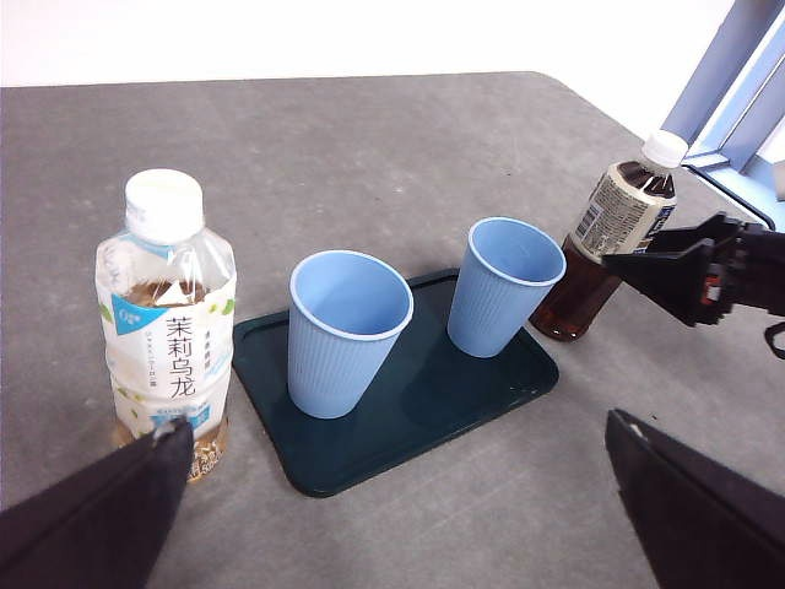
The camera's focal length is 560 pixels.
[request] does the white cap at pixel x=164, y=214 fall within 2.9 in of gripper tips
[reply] no
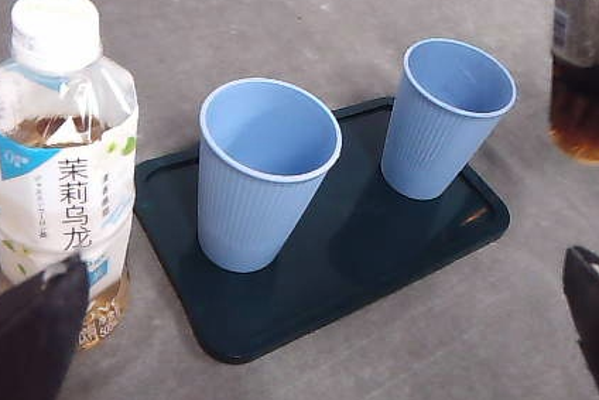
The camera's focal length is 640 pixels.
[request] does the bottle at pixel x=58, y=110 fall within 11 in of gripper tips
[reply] yes
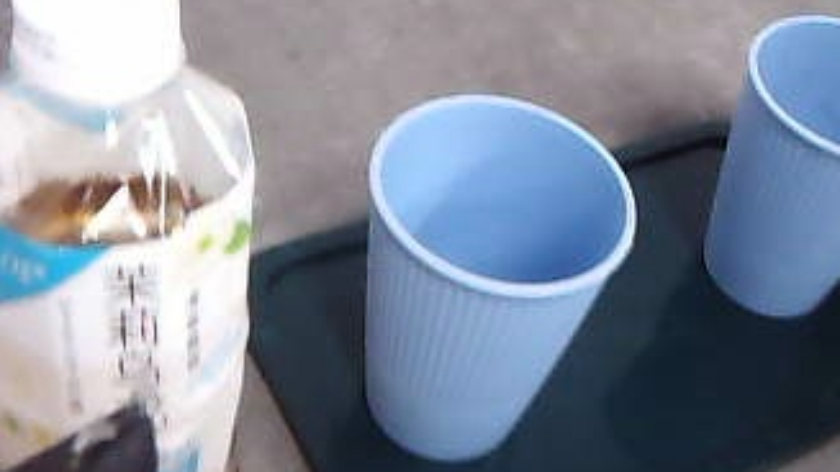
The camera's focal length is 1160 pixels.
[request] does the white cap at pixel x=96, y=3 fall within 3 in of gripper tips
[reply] no
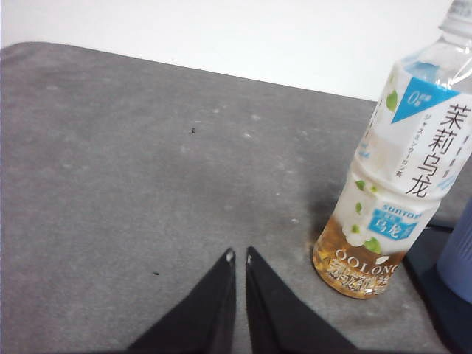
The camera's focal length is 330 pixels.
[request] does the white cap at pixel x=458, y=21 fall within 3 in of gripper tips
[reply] no
